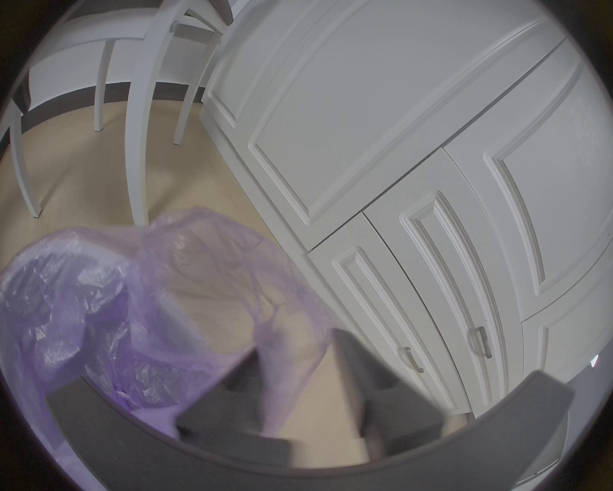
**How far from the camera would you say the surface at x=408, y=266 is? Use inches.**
11.4

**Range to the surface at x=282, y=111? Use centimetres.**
32.9

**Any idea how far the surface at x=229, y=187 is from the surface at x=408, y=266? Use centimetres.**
53.3

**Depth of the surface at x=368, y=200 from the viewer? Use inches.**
11.7

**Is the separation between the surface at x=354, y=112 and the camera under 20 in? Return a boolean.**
True

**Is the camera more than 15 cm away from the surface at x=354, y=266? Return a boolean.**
True

